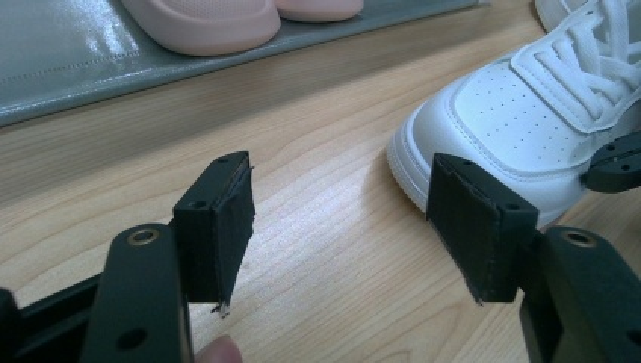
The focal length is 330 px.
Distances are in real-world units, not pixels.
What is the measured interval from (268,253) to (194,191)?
8.6cm

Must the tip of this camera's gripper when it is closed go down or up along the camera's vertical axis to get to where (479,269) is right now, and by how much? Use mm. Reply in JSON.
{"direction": "down", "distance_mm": 21}

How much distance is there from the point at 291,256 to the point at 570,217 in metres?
0.199

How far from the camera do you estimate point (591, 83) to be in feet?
0.581

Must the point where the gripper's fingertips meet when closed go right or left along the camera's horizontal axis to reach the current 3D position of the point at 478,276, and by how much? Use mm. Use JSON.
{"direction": "right", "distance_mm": 31}

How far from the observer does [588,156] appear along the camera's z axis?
16.9cm

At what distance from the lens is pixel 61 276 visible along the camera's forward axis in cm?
13.5

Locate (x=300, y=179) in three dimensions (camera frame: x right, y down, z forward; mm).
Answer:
(-12, -1, 189)

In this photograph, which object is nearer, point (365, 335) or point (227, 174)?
point (227, 174)

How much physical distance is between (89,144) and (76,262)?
63mm

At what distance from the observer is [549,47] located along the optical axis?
7.38 inches

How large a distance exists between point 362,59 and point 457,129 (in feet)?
0.415

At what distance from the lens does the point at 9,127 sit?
16.2 centimetres

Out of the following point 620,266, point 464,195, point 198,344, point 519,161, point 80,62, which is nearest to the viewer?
point 620,266

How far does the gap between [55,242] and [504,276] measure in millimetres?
171

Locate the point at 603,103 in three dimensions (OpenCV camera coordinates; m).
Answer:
(0.152, -0.042, 0.175)

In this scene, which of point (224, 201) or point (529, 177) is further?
point (529, 177)

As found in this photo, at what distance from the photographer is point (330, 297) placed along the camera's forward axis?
15.8 cm

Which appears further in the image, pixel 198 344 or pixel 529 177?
pixel 529 177

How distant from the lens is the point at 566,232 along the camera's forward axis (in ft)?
0.237

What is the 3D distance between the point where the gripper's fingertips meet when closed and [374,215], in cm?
8.1

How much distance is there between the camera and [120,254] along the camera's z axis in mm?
67

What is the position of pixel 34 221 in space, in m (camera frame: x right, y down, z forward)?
(-0.126, 0.017, 0.143)

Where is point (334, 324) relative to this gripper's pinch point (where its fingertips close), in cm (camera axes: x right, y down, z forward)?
(-0.3, 6.4, 4.0)

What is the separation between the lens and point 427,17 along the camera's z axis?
32.2cm

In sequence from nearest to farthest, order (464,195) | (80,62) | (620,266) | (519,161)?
(620,266)
(464,195)
(519,161)
(80,62)
